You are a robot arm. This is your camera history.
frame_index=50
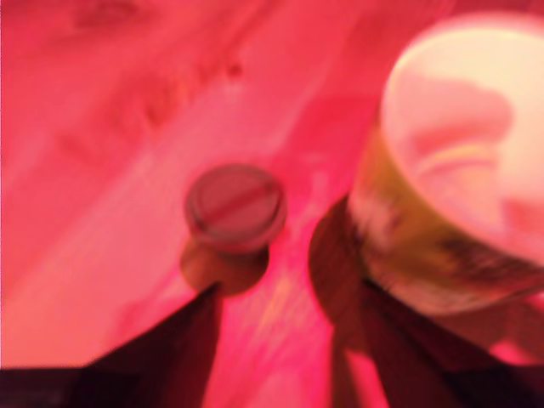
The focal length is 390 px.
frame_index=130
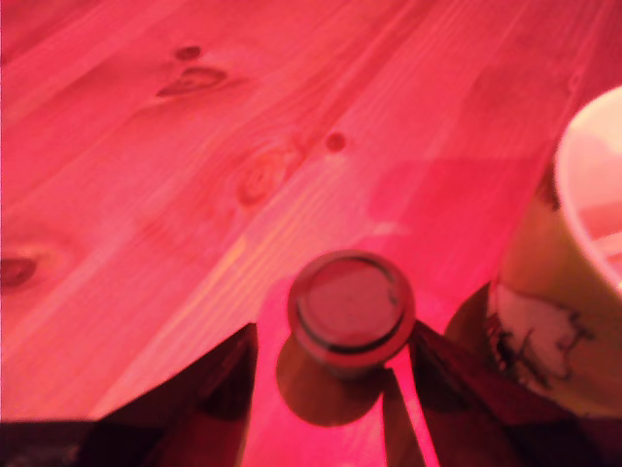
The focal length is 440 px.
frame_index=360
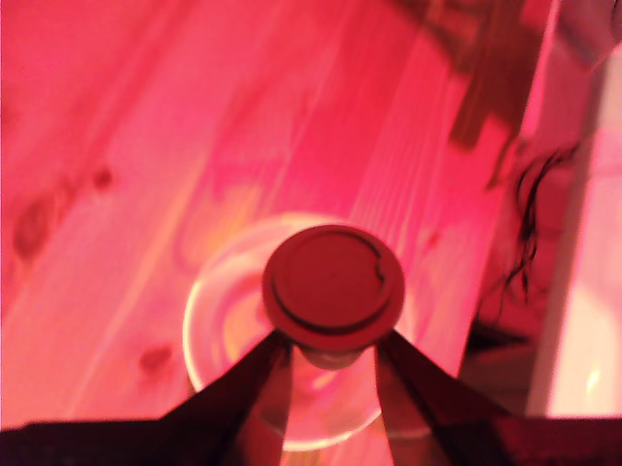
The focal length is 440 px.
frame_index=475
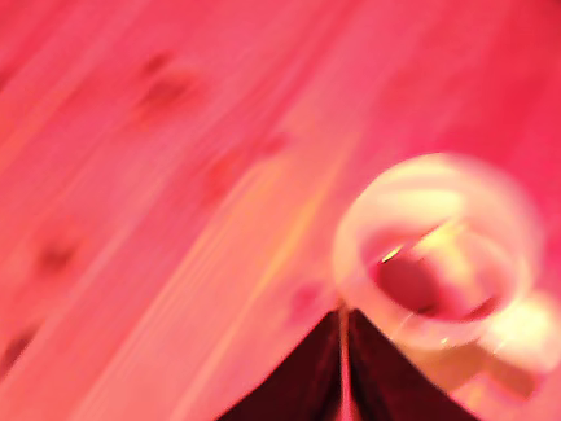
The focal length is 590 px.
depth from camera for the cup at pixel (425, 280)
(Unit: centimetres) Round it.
roughly 30 cm

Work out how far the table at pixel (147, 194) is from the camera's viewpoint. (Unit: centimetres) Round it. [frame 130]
roughly 20 cm

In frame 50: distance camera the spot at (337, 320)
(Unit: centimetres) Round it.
roughly 16 cm

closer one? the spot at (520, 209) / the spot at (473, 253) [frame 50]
the spot at (473, 253)

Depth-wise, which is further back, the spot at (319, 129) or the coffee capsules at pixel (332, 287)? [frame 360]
the spot at (319, 129)

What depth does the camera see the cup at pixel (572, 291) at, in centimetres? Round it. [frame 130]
roughly 9 cm

